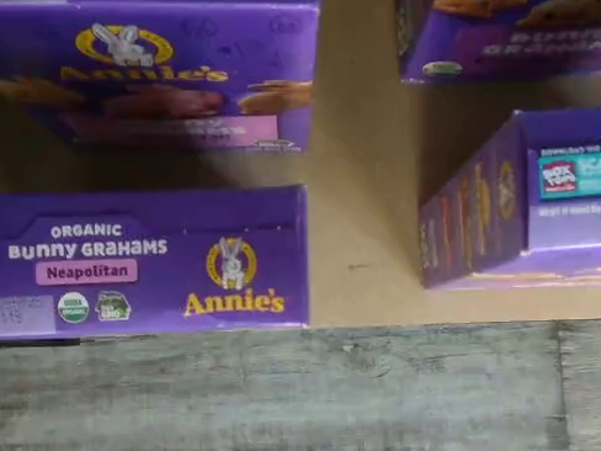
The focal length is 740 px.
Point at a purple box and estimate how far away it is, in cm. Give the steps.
Location: (85, 264)
Edges: (89, 195), (92, 335)
Span in pixels = √((92 - 89)² + (335 - 195)²) = 140 px
Actual span ≈ 4.4 cm
Depth = focal length × actual span / span in pixels = 740 × 4.4 / 140 = 23.3 cm
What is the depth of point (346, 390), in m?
0.49
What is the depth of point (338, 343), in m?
0.50
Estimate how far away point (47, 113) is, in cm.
35.3
